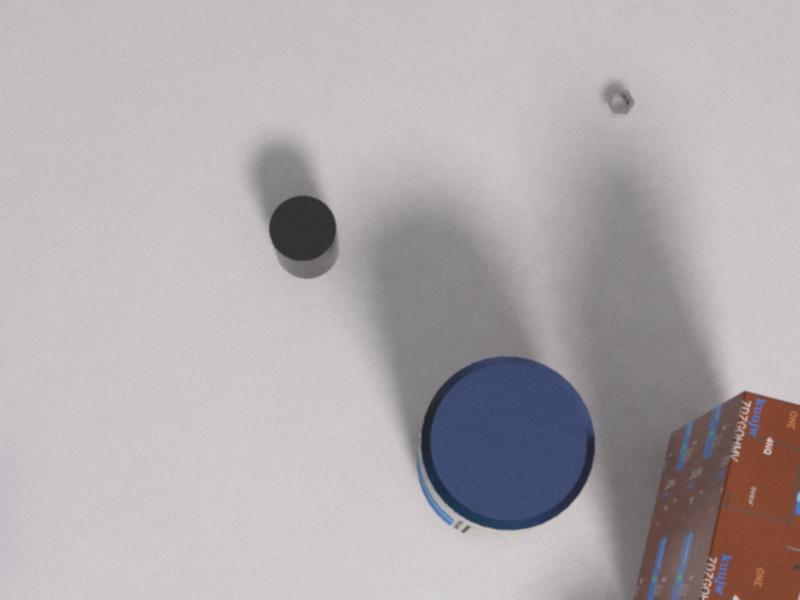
Q: Looking at this photo, would you say point (716, 561) is nearer to the camera than the nut seen at (624, 96)? Answer yes or no.
A: Yes.
Q: camera to the can seen at (504, 447) distance pls
Measure in mm.
A: Approximately 642 mm.
Q: What distance is the cylinder seen at (304, 236) from the camera at? Measure in mm.
A: Approximately 729 mm.
Q: Let me know whether point (550, 184) is farther from the camera than 400 mm. Answer yes or no.
A: Yes.
Q: Work out how far point (381, 202) is from the camera's viewpoint. Measure in mm.
A: Approximately 775 mm.
